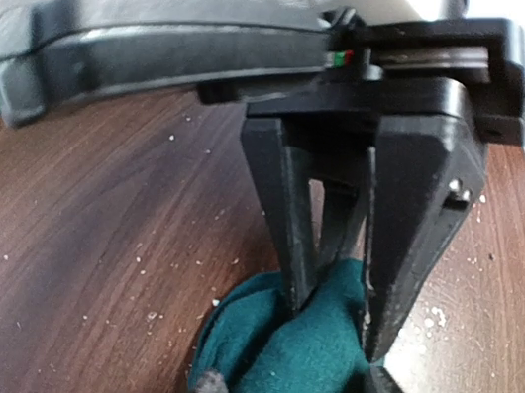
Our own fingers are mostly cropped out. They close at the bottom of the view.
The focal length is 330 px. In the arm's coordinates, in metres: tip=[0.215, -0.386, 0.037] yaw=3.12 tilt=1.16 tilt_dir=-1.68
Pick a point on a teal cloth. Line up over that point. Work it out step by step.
Teal cloth: pixel (293, 373)
Going straight down, the gripper lands at: (295, 382)
Gap right in the picture ≈ -0.002 m
Gap up in the picture ≈ 0.001 m
Picture right, in the arm's axes = (cos(yaw), sin(yaw)) = (cos(3.12), sin(3.12)) = (-1.000, 0.022)
Picture up, in the arm's axes = (-sin(yaw), cos(yaw)) = (-0.022, -1.000)
Move = gap right · picture right + gap up · picture up = -0.002 · (-1.000, 0.022) + 0.001 · (-0.022, -1.000) = (0.002, -0.001) m
New position = tip + move = (0.215, -0.386) + (0.002, -0.001) = (0.217, -0.387) m
Distance to move = √(0.002² + (-0.001)²) = 0.002 m
Lined up before the move (within 0.02 m)? 0.002 < 0.02, so yes
